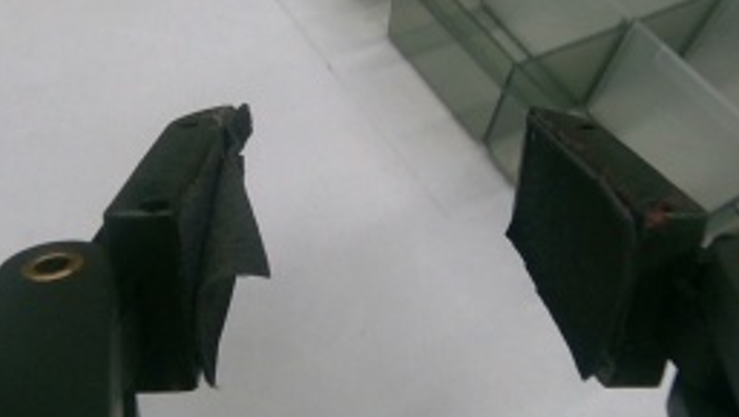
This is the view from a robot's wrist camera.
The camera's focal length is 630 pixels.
Between the point at [24, 240] and the point at [311, 93], the object deeper in the scene is the point at [311, 93].
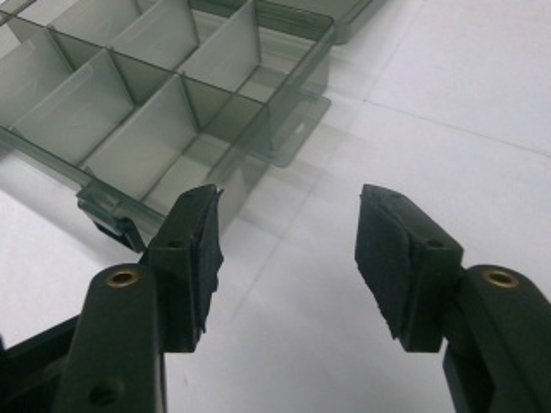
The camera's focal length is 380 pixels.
Between the point at [470, 174] and the point at [193, 379], the object deeper in the scene is the point at [470, 174].
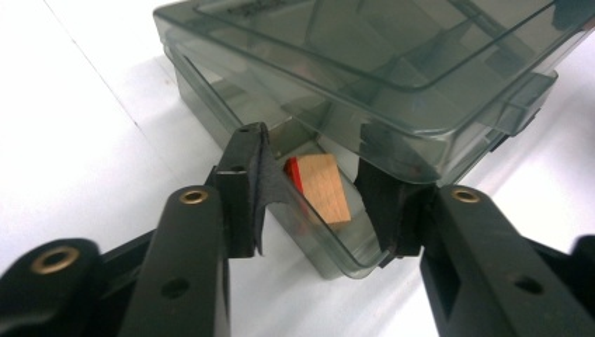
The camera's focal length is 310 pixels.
Between the point at [235, 68] and the point at [357, 291], the object deeper in the scene is the point at [357, 291].
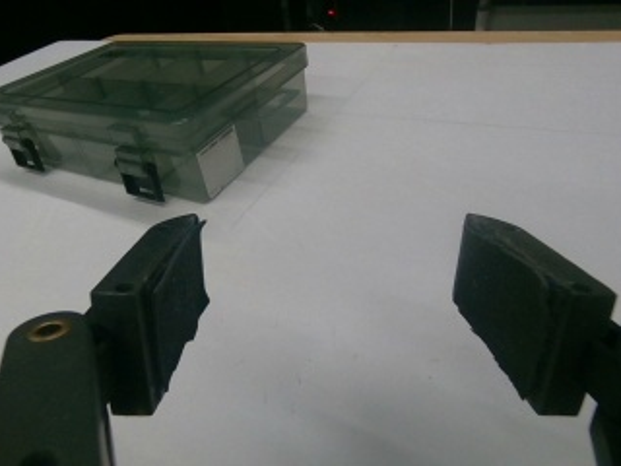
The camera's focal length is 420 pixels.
Between the point at [317, 315] and the point at [96, 226], the object deeper in the scene is the point at [96, 226].
